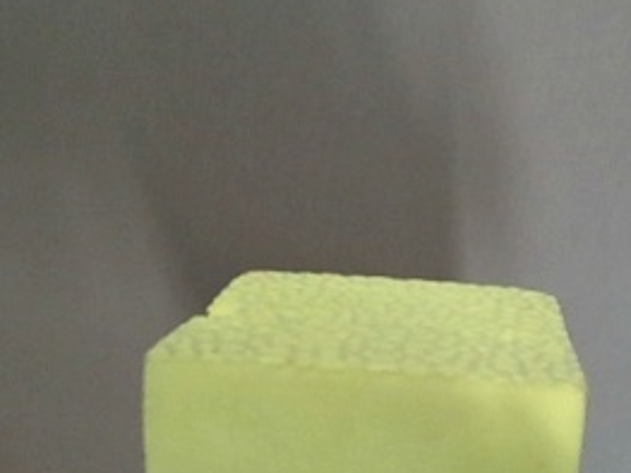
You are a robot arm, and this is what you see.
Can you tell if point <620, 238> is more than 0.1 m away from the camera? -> Yes.
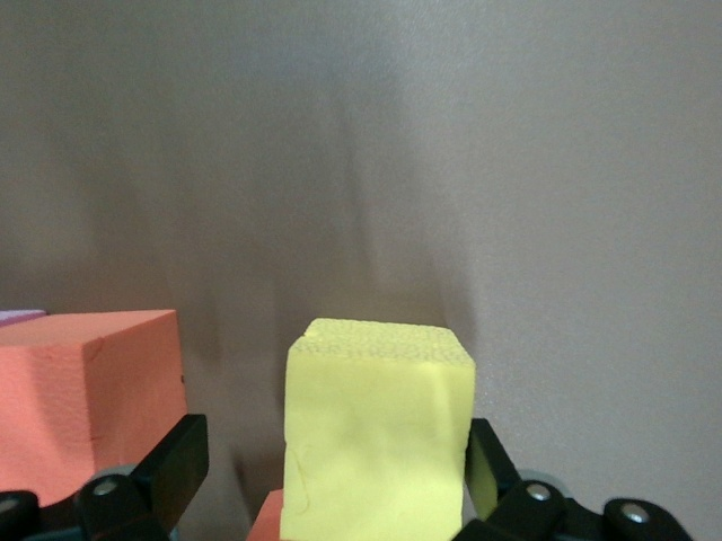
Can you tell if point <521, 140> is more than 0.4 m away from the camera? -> No.
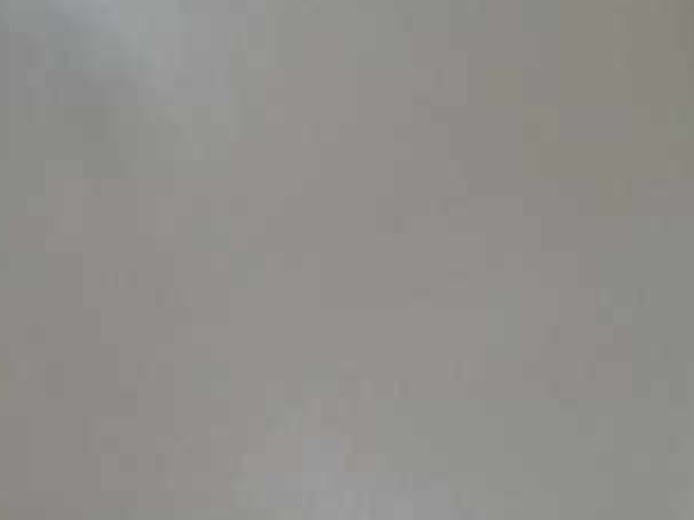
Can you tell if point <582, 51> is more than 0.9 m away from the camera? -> No.
